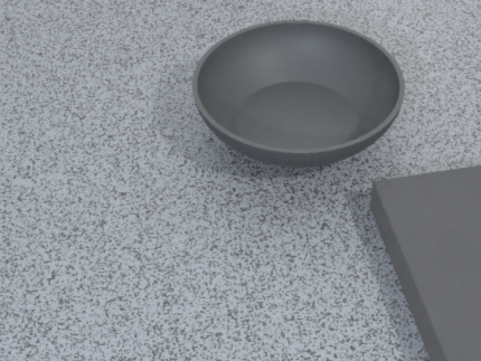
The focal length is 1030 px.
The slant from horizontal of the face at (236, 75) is 45 deg.
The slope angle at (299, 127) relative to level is 0 deg.
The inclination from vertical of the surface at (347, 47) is 26 deg.
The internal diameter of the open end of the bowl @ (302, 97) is 16.0 centimetres.
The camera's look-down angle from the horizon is 44 deg.
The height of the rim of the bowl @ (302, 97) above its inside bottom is 4.0 centimetres.
